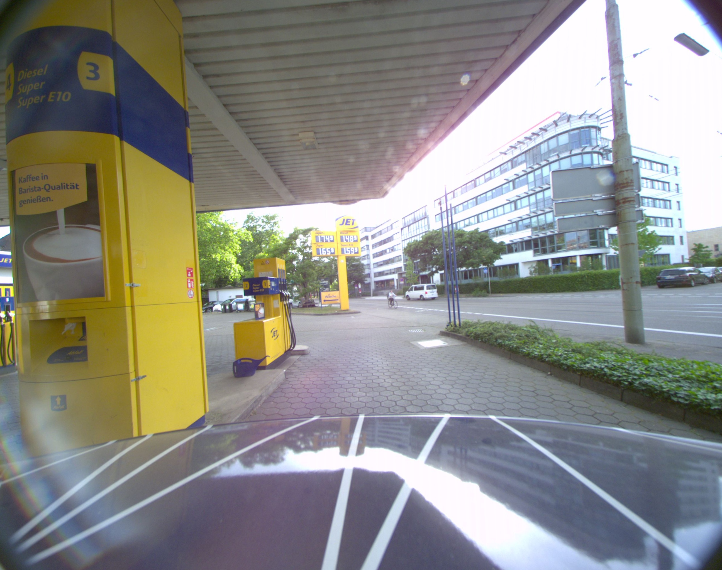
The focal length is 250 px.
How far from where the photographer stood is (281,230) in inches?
2390

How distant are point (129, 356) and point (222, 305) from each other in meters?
28.5

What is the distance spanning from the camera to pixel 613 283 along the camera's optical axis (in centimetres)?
2350

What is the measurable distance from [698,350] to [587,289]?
884 inches

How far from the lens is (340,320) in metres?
16.5

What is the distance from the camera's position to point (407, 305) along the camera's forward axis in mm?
25473

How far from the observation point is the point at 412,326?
470 inches

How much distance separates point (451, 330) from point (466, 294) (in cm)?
3077

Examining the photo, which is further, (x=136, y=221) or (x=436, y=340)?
(x=436, y=340)

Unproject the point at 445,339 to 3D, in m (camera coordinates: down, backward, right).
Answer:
(1.63, -8.02, 2.63)

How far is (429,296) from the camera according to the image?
97.8 ft

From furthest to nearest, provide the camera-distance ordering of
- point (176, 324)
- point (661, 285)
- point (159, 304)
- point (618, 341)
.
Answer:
point (661, 285) → point (618, 341) → point (176, 324) → point (159, 304)

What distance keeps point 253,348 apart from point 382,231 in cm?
7478

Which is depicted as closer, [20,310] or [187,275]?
[20,310]

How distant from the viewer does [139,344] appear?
205cm

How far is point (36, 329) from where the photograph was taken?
1722 mm

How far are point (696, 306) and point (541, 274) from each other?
20635 millimetres

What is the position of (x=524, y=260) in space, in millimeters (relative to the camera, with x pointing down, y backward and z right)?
(-3951, -36650, 23403)

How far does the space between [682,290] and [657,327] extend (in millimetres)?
18312

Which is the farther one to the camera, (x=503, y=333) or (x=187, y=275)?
(x=503, y=333)

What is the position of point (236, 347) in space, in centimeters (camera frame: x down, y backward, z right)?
(107, -457, -227)

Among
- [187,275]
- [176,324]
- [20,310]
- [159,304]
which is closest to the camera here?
[20,310]

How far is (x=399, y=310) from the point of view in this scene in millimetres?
21090
